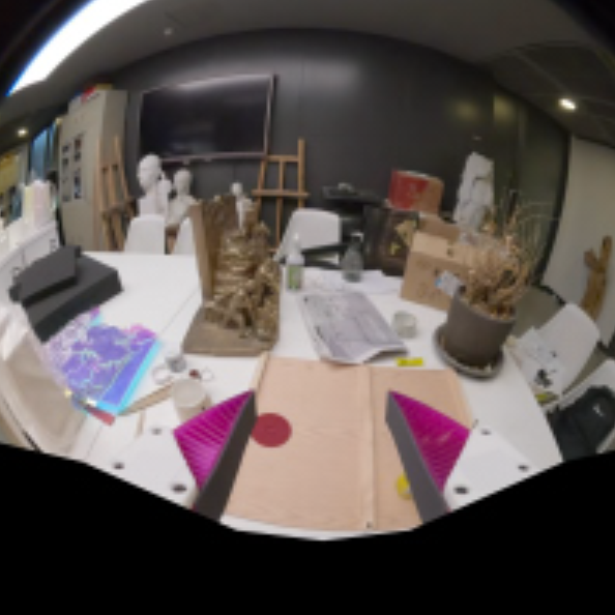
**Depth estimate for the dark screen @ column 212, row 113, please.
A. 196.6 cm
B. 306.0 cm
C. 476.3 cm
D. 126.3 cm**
A.

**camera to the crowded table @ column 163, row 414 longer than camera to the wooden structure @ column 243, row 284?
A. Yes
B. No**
B.

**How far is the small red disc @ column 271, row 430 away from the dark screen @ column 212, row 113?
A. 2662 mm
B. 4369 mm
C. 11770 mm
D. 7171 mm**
A.

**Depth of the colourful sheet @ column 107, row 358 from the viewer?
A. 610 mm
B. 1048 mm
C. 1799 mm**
A.

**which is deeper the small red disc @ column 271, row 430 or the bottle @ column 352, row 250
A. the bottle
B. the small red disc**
A.

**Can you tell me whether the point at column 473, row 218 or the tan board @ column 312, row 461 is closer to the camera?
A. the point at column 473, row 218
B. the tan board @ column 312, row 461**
B.

